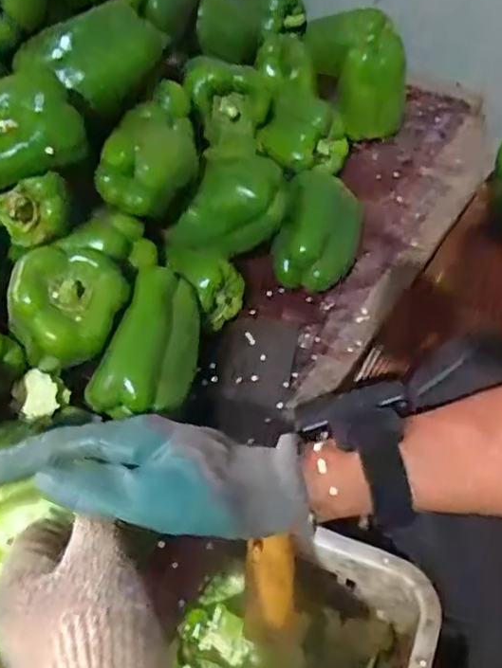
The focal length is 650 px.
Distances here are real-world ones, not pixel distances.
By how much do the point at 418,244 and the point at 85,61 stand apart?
0.346 metres

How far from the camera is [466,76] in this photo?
100.1 cm

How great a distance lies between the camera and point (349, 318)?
0.572 metres

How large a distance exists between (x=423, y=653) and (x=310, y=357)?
23.6cm

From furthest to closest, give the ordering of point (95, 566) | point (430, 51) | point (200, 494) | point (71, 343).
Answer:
point (430, 51)
point (71, 343)
point (200, 494)
point (95, 566)

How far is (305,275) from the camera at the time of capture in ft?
1.893

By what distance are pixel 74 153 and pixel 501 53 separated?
71.9 cm

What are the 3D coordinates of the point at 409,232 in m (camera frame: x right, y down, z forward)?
(0.154, -0.098, 0.641)

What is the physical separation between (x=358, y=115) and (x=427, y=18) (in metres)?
0.205

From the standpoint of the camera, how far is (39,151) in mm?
458

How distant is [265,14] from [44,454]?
2.016 ft

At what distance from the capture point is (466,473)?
32.7 centimetres

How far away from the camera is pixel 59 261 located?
1.465ft

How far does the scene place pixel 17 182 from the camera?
0.466 metres

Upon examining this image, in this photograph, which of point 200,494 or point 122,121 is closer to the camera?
point 200,494

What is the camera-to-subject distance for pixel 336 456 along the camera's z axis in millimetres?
331

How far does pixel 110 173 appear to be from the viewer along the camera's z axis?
19.22 inches

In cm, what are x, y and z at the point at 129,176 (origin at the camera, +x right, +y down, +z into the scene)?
(-9.1, -11.7, 49.3)

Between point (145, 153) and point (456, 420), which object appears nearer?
point (456, 420)

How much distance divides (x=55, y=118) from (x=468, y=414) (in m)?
0.343

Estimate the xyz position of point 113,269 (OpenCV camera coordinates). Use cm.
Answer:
(-9.8, -4.6, 46.9)

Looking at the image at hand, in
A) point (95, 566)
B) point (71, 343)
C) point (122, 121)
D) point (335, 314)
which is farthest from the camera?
point (335, 314)

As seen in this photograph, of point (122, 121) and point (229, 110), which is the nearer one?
point (122, 121)
